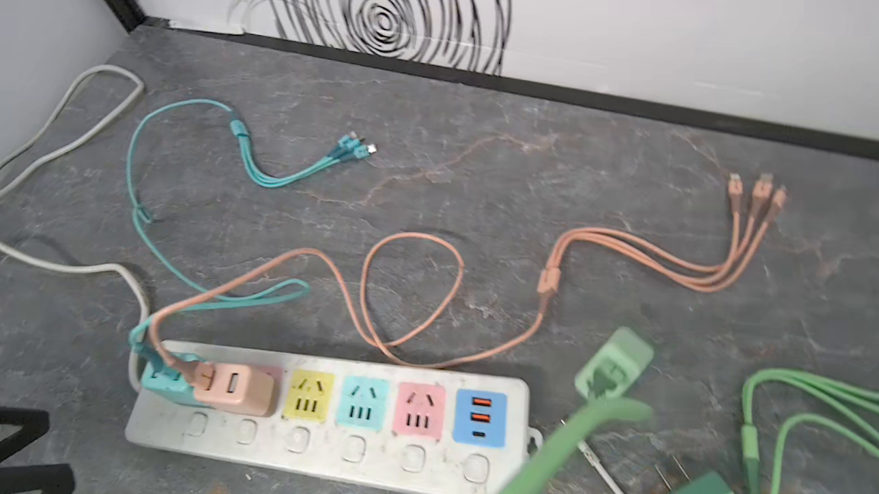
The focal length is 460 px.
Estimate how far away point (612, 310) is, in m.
0.355
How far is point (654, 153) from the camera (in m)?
0.409
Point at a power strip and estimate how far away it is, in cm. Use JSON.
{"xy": [413, 430], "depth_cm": 31.5}
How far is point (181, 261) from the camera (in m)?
0.458
